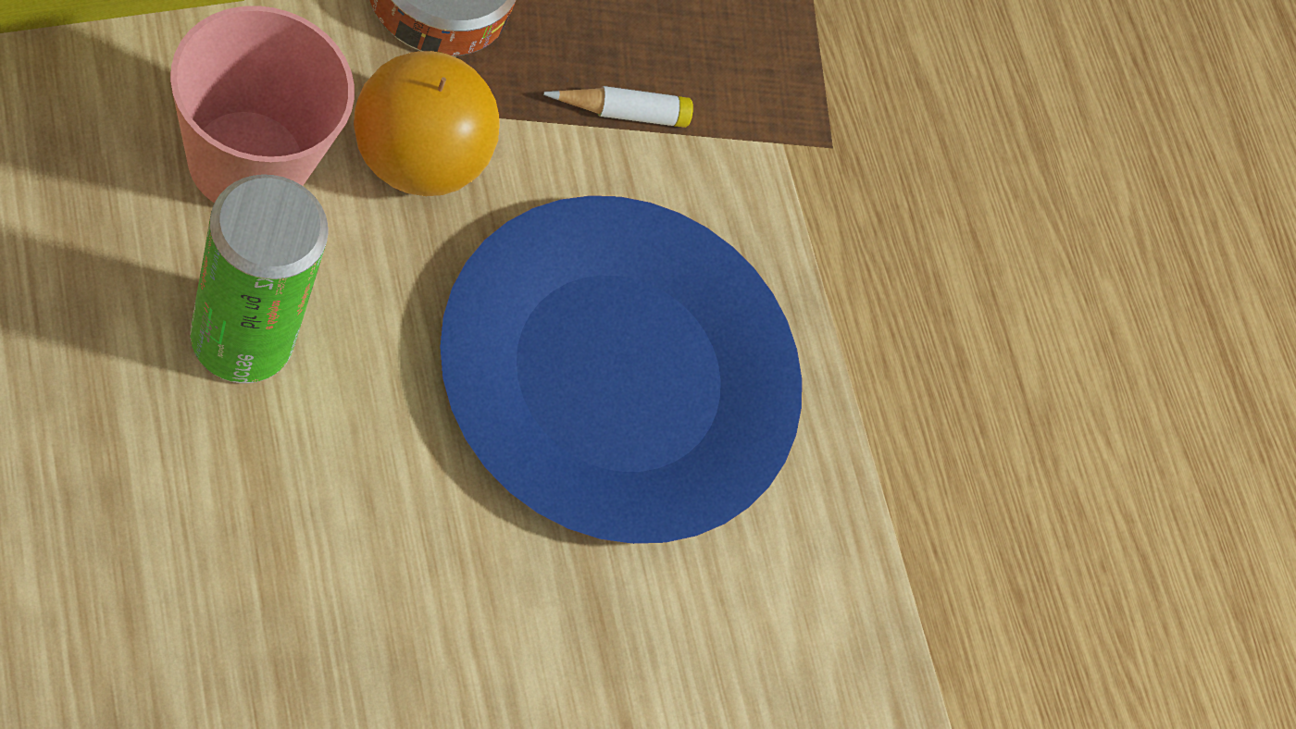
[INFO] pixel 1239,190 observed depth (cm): 242.3
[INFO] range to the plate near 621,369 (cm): 97.4
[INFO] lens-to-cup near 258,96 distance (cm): 95.7
